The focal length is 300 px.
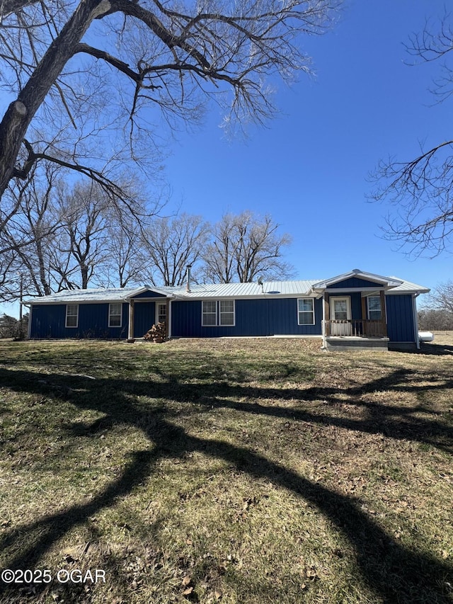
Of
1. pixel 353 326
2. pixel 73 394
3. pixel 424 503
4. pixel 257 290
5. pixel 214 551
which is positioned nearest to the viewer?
pixel 214 551

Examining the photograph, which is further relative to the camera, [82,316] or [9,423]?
[82,316]

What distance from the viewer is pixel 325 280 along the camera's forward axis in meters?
13.1

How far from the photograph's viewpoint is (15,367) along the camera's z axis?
6.63 metres

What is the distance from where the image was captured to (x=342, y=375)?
20.9 feet

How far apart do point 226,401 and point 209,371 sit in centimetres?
192

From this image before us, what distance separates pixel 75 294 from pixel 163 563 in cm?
2048

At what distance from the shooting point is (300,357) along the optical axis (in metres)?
8.85

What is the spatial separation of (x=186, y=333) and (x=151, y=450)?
44.2 ft

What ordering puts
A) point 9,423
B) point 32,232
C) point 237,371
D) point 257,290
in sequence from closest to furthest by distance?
point 9,423 → point 237,371 → point 32,232 → point 257,290

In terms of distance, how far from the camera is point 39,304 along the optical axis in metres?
19.0

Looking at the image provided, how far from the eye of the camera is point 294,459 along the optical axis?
3342 millimetres

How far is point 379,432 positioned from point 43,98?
6886 mm

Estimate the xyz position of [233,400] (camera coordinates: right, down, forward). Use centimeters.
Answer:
(11, 164, 505)

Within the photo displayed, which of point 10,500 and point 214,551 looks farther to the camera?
point 10,500

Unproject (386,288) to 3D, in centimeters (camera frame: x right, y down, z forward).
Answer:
(645, -54, 1218)

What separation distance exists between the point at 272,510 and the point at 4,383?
17.1ft

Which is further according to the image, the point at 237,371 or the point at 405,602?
the point at 237,371

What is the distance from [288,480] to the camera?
2969 millimetres

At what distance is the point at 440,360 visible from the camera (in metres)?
9.23

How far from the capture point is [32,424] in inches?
161

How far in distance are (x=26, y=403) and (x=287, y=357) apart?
6239 millimetres

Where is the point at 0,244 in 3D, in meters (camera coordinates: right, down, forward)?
(-6.24, -1.58, 8.34)
